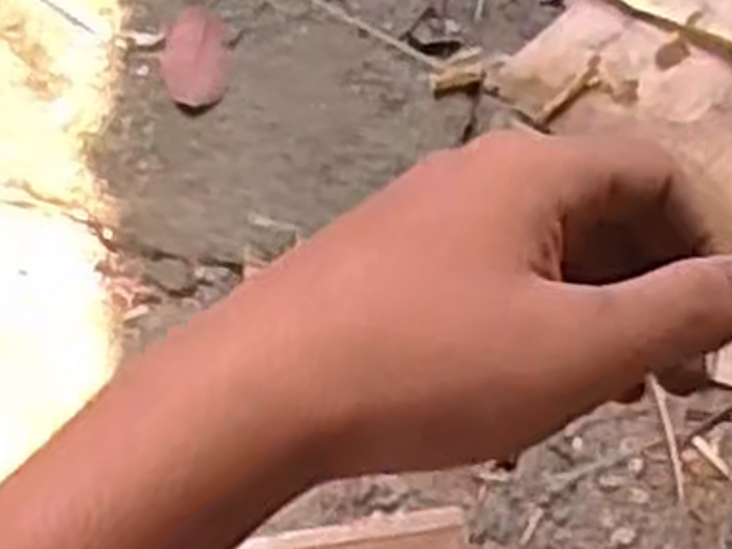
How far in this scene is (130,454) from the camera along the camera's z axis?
25.5cm

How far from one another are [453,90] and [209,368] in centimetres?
91.7

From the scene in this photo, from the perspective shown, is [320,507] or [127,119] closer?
[320,507]

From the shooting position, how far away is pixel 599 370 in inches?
11.27

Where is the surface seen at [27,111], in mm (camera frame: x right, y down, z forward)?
(-271, -131, 1132)

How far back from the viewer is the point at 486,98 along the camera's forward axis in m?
1.154

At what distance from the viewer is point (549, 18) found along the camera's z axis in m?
1.210

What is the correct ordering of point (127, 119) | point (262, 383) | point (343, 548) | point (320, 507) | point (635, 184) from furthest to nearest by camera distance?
1. point (127, 119)
2. point (320, 507)
3. point (343, 548)
4. point (635, 184)
5. point (262, 383)

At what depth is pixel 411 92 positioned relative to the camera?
3.807 feet

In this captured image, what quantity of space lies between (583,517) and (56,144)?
0.506 meters

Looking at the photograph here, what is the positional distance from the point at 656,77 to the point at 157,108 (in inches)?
15.75

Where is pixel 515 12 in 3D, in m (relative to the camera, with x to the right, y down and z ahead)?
(0.130, -0.229, 1.210)

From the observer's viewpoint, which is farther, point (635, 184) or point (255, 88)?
point (255, 88)

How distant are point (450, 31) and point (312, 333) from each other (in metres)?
0.954

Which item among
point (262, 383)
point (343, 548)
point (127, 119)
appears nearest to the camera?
point (262, 383)

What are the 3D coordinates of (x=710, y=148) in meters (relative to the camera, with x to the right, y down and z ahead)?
(0.261, -0.096, 1.046)

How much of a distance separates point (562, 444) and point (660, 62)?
0.343 metres

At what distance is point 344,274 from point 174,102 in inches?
34.18

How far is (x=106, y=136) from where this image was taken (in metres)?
1.106

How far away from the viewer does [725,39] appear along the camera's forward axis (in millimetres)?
1101

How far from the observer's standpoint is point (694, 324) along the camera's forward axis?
298 millimetres

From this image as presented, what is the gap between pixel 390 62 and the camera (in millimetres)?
1178

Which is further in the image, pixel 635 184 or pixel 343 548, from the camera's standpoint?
pixel 343 548
